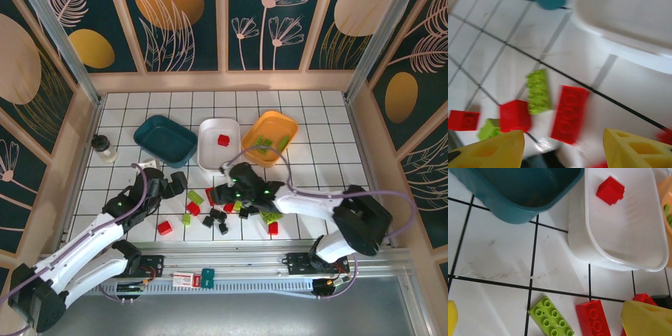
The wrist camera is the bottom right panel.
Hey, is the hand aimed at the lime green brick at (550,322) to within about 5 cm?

no

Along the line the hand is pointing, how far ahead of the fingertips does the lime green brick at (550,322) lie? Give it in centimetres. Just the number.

8.0

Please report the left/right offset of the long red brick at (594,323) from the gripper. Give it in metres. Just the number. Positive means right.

0.077

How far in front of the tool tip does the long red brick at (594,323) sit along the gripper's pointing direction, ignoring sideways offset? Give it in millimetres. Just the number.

88

